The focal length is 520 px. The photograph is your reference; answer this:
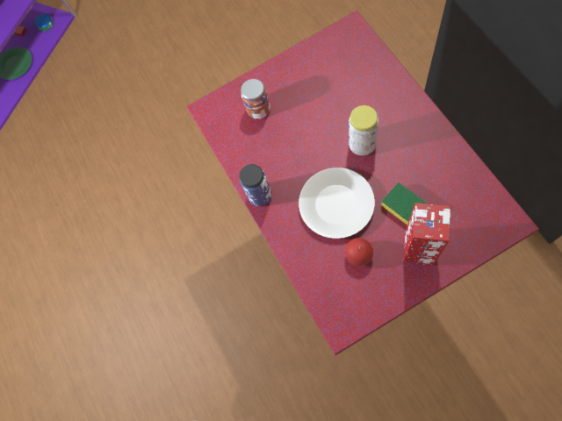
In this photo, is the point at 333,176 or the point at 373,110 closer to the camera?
the point at 373,110

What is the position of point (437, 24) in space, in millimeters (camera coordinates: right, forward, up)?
(708, 2329, 842)

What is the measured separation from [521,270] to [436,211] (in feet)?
3.55

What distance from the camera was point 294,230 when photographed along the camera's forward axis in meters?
1.28

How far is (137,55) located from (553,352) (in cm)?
217.1

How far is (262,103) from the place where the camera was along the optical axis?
1329 millimetres

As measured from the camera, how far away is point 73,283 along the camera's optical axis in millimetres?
2127

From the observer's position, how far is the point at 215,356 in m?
1.96

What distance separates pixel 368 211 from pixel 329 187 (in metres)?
0.12

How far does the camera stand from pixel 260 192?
48.16 inches

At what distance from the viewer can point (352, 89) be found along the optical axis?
138.9 cm

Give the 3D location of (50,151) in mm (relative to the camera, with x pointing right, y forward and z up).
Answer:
(-1054, 2359, 271)

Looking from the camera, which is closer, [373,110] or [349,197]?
[373,110]

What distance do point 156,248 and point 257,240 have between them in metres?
0.42

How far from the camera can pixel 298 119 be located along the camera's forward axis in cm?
137.9

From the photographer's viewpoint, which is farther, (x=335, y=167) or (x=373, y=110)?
(x=335, y=167)

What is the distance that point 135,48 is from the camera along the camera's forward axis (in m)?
2.50

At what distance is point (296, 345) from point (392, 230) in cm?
85.3

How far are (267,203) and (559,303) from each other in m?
1.24

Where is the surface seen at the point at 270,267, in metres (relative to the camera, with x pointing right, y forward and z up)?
(-0.040, 2.045, -0.228)

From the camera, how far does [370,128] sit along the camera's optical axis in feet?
3.91
